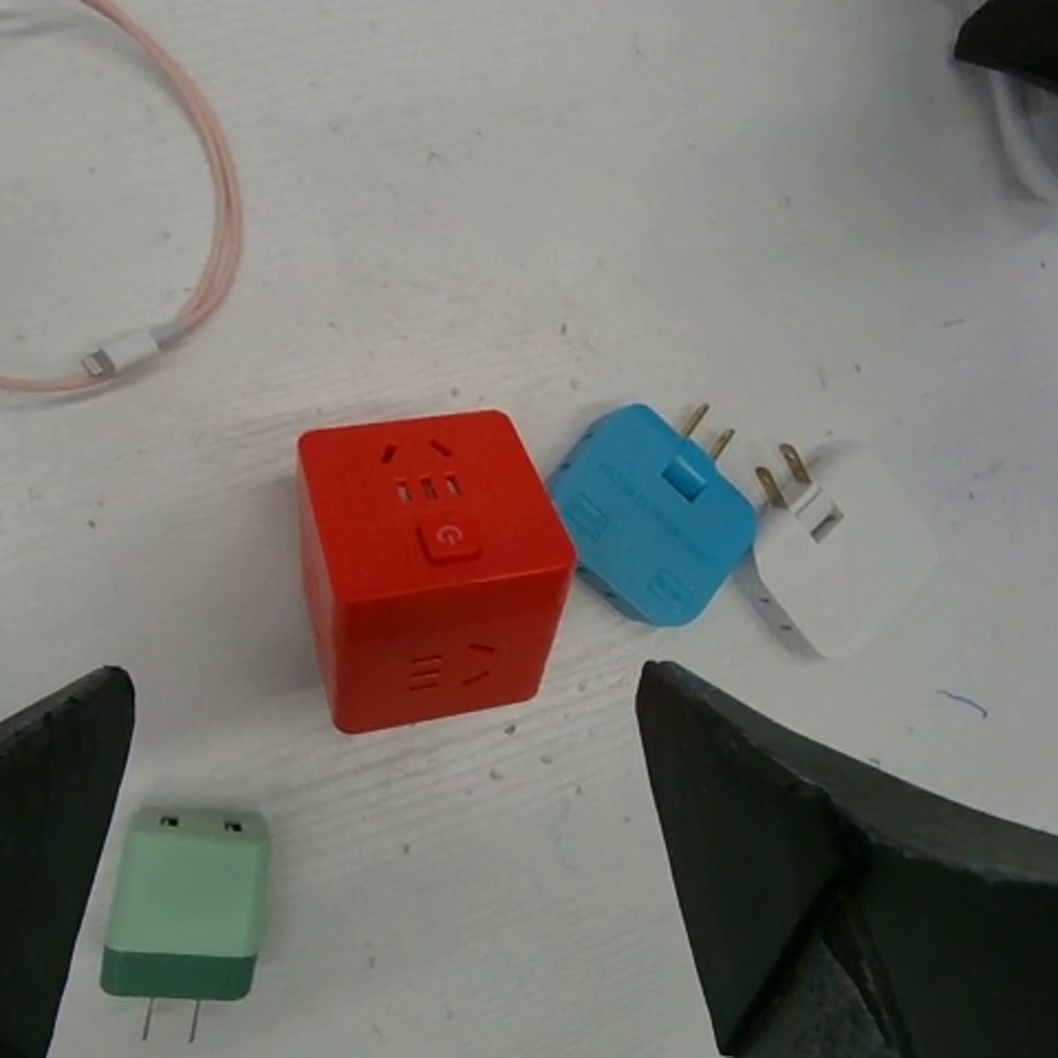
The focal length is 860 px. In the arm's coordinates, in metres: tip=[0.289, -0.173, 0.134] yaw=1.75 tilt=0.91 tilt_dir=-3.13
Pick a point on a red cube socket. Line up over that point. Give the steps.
Red cube socket: at (433, 569)
Going straight down, the gripper lands at: (348, 651)
Offset right in the picture ≈ 0.018 m
Offset up in the picture ≈ 0.019 m
Picture right, in the arm's axes = (cos(yaw), sin(yaw)) = (cos(1.75), sin(1.75)) = (-0.178, 0.984)
Picture up, in the arm's axes = (-sin(yaw), cos(yaw)) = (-0.984, -0.178)
Move = offset right * picture right + offset up * picture up = 0.018 * (-0.178, 0.984) + 0.019 * (-0.984, -0.178) = (-0.022, 0.014) m
Goal = tip + move = (0.289, -0.173) + (-0.022, 0.014) = (0.267, -0.159) m
Distance to move = sqrt((-0.022)^2 + 0.014^2) = 0.026 m
Lined up already (within 0.02 m)? 0.026 >= 0.02, so no
